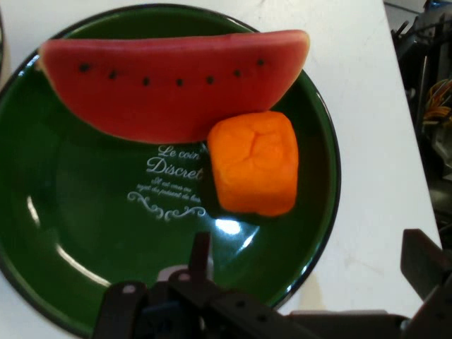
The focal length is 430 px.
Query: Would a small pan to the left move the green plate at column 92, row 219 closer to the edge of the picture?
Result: no
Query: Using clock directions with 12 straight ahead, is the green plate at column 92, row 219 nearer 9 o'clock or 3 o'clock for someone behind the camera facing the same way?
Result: 9 o'clock
